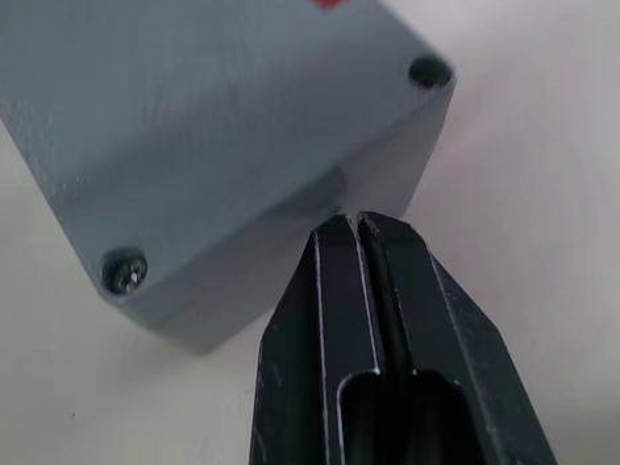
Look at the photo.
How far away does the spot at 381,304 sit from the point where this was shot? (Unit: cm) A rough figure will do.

8

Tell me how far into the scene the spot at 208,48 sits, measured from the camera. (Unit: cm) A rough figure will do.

9

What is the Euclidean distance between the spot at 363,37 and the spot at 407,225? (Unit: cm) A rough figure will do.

4

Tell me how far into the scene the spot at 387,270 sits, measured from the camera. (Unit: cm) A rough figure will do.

8

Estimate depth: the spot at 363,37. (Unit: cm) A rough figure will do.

9

